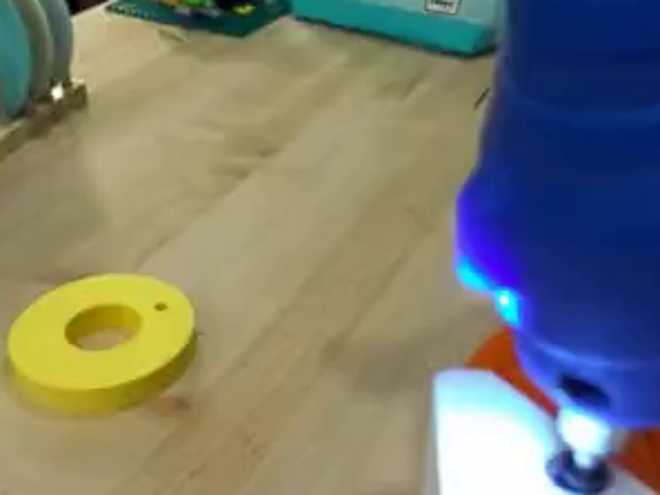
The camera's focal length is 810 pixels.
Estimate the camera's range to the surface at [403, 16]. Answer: 0.763 m
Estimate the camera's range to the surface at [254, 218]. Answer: 0.522 m
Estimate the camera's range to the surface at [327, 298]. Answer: 0.454 m
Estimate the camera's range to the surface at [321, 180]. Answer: 0.563 m
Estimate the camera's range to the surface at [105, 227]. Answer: 0.514 m
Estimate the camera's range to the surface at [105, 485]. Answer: 0.349 m
